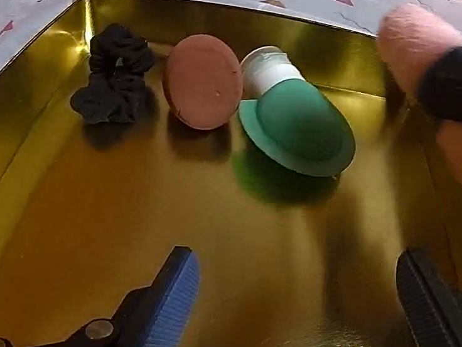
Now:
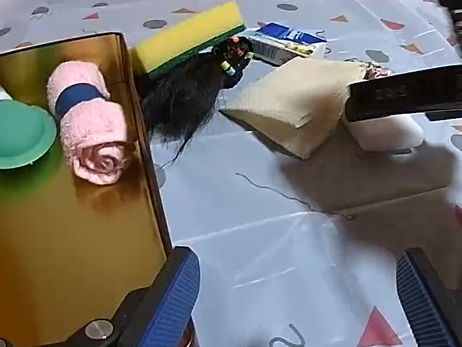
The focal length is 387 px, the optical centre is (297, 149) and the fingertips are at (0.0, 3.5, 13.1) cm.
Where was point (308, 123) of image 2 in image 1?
out of view
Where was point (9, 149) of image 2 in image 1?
[302, 147]
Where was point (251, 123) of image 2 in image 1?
out of view
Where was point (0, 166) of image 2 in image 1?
[286, 164]
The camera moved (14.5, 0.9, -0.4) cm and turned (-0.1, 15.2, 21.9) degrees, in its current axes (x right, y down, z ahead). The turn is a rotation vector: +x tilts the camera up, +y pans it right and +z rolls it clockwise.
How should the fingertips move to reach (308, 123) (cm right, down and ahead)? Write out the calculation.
Match in image 1: out of view, so can't triangulate
Depth by eye ≈ 28.8 cm
Right of the camera = (x − centre x) × depth / focal length = (308 − 297) × 28.8 / 387 = 0.8 cm
Down from the camera = (y − centre y) × depth / focal length = (123 − 149) × 28.8 / 387 = -1.9 cm
Offset = (right, down, depth) − fingertips = (0.8, -1.9, 28.8) − (0.0, 3.5, 13.1) = (0.8, -5.4, 15.7) cm
Between the fingers? no
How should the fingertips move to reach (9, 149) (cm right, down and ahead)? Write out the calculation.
Match in image 1: (302, 147)
Lens distortion: too large to triangulate
Depth by eye ≈ 20.8 cm
Right of the camera ≈ -19.4 cm
Down from the camera ≈ 0.0 cm
Offset = (right, down, depth) − fingertips = (-19.4, 0.0, 20.8) − (0.0, 3.5, 13.1) = (-19.4, -3.5, 7.7) cm
Between the fingers? no
